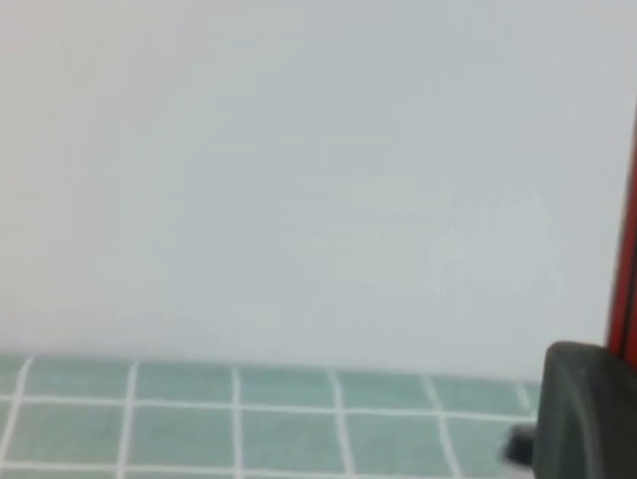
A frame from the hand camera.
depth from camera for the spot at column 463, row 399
around 44.8 centimetres
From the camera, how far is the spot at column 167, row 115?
around 37.9 centimetres
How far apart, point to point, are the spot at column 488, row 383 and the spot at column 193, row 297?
around 16.3 centimetres
